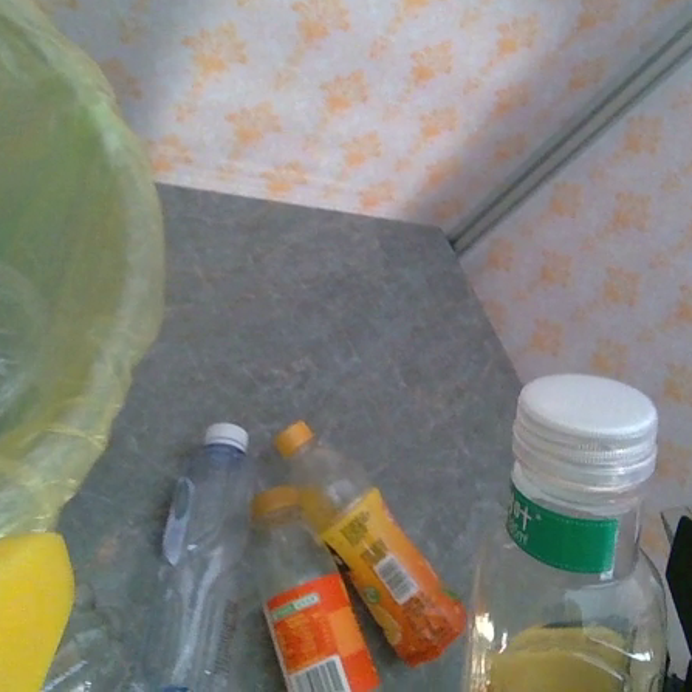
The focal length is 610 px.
> Suppose scene points in front of the lens get negative z values. Which object's z is the minimum of the two, the bottle seen at (420, 618) or the white cap seen at (585, 428)?
the bottle
> Moving at the same steady speed straight from the camera, which could the gripper reach last, the bottle seen at (420, 618) or the white cap seen at (585, 428)?
the bottle
> If the arm picks up the bottle seen at (420, 618) and sets it down on the white cap seen at (585, 428), is its sideways motion in the image rightward?
yes
> From the camera, which is not to the right of the other, the bottle seen at (420, 618) or the white cap seen at (585, 428)?
the bottle
